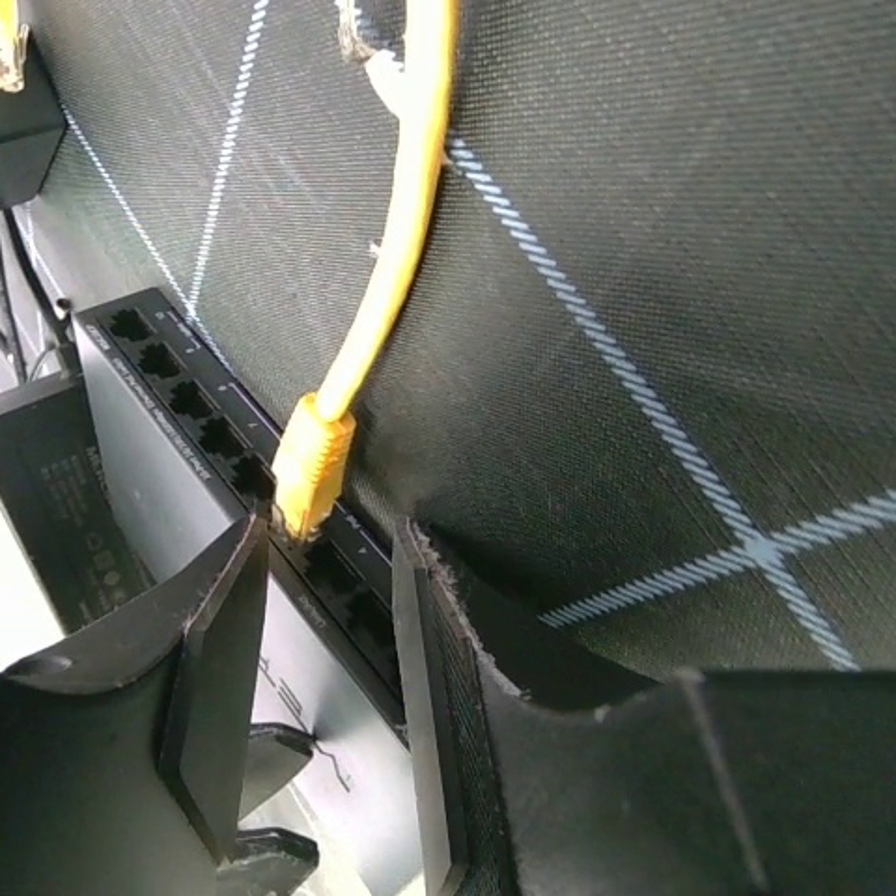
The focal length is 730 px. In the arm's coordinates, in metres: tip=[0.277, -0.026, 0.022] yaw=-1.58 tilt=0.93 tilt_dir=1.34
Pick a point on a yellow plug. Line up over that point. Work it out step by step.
Yellow plug: pixel (312, 452)
Spot straight below the gripper: (382, 506)
Error right in the picture ≈ -0.007 m
Error up in the picture ≈ 0.017 m
Picture right, in the arm's axes = (cos(yaw), sin(yaw)) = (cos(-1.58), sin(-1.58)) = (-0.009, -1.000)
Picture up, in the arm's axes = (-sin(yaw), cos(yaw)) = (1.000, -0.009)
Move = error right × picture right + error up × picture up = -0.007 × (-0.009, -1.000) + 0.017 × (1.000, -0.009) = (0.017, 0.007) m
Goal = tip + move = (0.277, -0.026) + (0.017, 0.007) = (0.294, -0.019) m
Length of the move = √(0.017² + 0.007²) = 0.018 m
Lined up before moving (within 0.02 m)? 0.018 < 0.02, so yes
